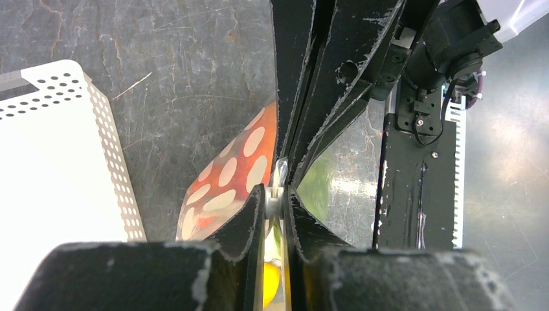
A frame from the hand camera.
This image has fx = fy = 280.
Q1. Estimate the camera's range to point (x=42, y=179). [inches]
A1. 14.8 inches

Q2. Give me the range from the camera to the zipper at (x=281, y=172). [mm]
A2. 140 millimeters

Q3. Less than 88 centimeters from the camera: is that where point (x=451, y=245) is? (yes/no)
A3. yes

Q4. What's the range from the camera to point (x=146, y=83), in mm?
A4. 421 millimeters

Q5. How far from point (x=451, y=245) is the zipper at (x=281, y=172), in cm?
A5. 38.0 centimeters

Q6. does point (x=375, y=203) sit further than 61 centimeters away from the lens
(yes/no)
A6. no

